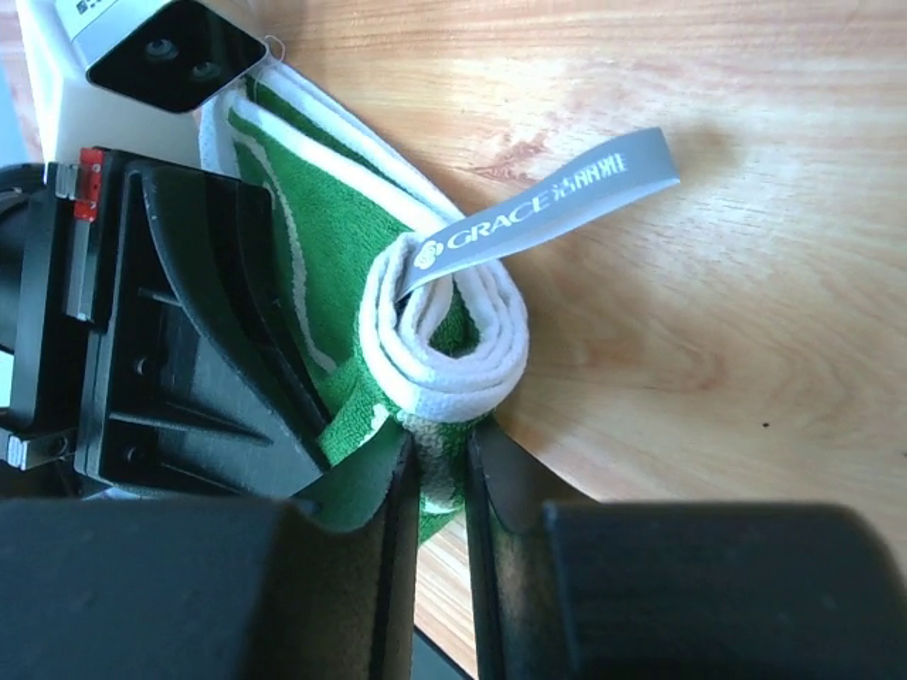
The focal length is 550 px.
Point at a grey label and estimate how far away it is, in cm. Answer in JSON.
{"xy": [631, 166], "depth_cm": 10.6}
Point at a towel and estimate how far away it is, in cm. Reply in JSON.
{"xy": [430, 361], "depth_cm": 12.0}
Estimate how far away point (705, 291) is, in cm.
11.4
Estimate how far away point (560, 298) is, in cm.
14.0
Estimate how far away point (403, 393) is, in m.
0.119
